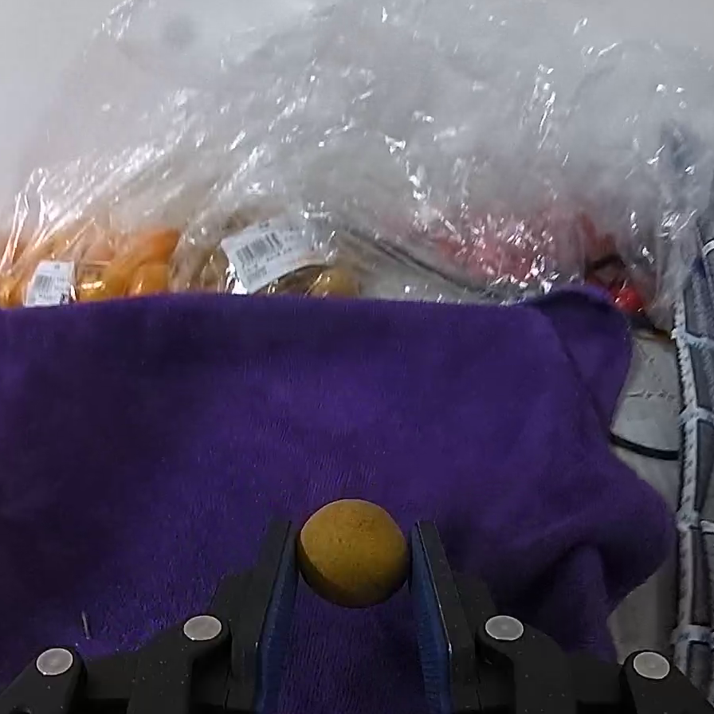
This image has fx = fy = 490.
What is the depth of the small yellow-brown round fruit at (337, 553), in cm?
11.2
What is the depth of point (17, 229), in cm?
28.9
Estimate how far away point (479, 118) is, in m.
0.202
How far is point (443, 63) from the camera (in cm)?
19.0
